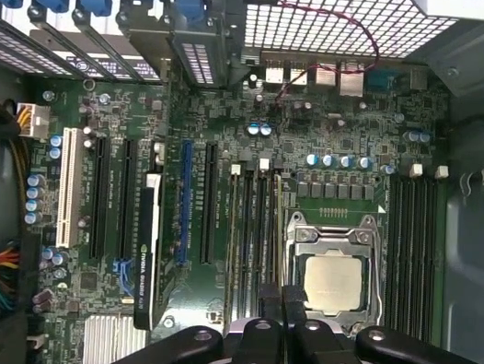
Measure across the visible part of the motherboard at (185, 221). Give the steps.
Physical span ≈ 30.9 cm
Opposite edges: (31, 228), (439, 212)
Span in pixels = √((439 - 31)² + (228 - 212)²) = 408 px
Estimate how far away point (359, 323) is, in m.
0.274
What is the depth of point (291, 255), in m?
0.277
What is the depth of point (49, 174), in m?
0.268
